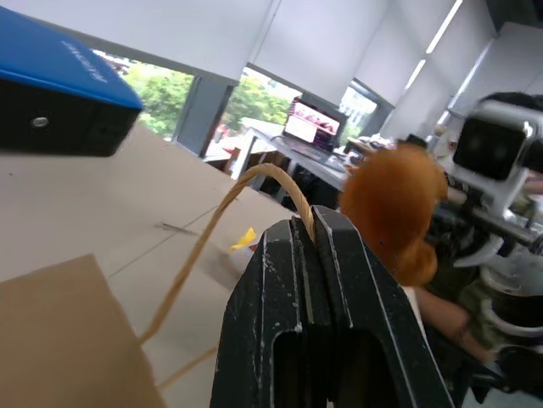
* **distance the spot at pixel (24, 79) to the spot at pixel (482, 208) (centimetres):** 44.2
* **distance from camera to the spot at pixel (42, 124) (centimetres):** 39.9
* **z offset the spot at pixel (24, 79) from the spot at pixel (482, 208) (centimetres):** 13.6
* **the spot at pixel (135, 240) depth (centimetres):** 39.0
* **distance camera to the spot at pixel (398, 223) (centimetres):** 14.7
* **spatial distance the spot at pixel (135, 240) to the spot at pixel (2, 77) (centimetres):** 21.0
